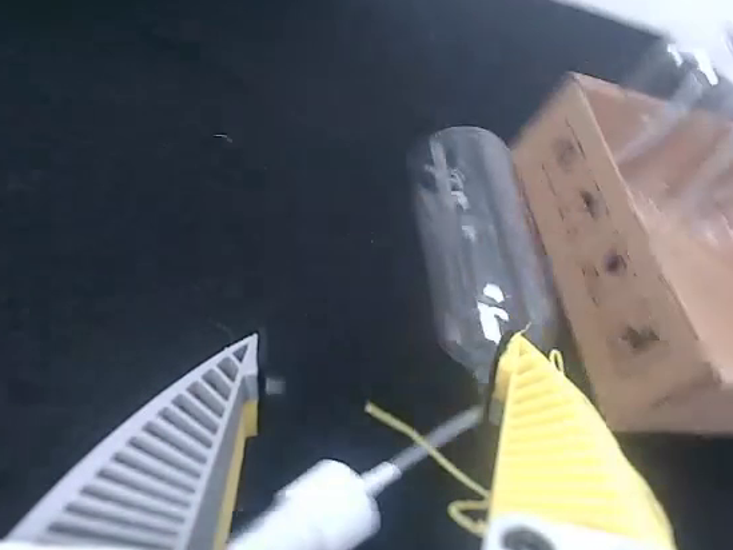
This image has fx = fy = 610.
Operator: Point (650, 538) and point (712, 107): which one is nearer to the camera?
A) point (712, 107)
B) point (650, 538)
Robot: B) point (650, 538)
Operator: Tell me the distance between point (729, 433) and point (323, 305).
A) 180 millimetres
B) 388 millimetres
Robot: A) 180 millimetres
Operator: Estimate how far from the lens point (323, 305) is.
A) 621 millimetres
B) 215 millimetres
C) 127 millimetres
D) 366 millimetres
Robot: B) 215 millimetres
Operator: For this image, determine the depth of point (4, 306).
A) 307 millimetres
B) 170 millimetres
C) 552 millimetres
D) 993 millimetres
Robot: B) 170 millimetres
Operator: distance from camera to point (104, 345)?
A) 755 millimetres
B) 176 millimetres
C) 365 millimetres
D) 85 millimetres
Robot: B) 176 millimetres
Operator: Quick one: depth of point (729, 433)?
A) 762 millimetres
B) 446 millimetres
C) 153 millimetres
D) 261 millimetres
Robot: D) 261 millimetres
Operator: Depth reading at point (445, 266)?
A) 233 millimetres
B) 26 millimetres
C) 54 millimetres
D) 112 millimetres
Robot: A) 233 millimetres
